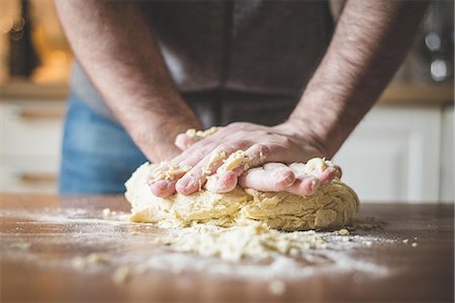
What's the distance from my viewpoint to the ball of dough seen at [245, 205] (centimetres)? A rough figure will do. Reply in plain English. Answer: Measured from the camera, the ball of dough seen at [245, 205] is 97 cm away.
